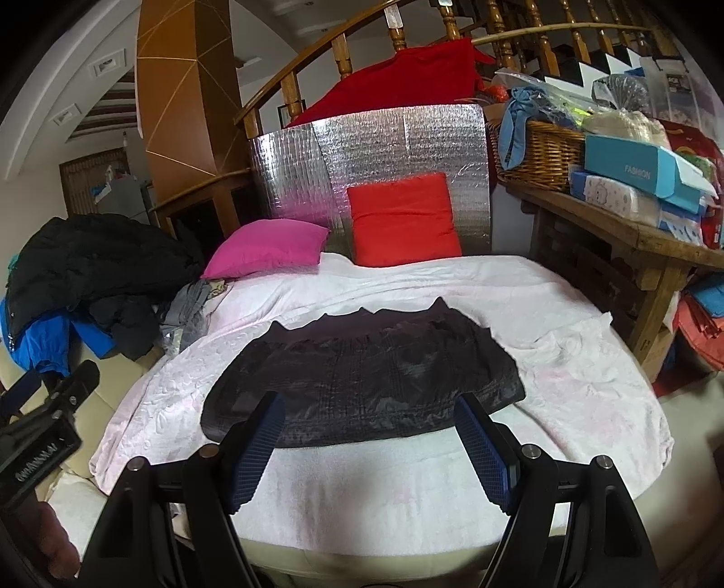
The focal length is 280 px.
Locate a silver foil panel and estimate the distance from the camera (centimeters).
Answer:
[407, 140], 97.5 centimeters

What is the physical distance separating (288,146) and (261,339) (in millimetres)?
897

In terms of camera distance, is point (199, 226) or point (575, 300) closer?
point (575, 300)

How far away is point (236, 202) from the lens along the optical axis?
102.9cm

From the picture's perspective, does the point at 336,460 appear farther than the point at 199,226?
No

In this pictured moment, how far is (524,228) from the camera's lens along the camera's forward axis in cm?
114.3

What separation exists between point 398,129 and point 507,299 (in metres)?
0.82

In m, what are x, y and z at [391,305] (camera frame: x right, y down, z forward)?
(0.062, -0.031, 0.695)

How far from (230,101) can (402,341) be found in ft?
4.40

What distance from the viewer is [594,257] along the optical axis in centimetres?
73.7

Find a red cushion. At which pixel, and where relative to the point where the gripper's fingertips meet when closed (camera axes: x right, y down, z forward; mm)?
(403, 222), offset (139, -401, 885)

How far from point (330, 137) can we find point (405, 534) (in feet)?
4.17

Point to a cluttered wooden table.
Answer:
(634, 235)

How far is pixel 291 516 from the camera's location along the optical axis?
0.31m

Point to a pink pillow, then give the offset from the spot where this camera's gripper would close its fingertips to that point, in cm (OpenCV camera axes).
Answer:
(267, 249), offset (-30.4, -24.7, 67.1)

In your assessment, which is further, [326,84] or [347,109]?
[326,84]

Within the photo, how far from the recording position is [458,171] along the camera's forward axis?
101.7 cm

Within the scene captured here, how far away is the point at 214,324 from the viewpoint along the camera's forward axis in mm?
823

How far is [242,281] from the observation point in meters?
0.86

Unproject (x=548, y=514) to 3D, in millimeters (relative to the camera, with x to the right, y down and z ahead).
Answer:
(46, 50, 46)

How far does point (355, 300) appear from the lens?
0.76 meters
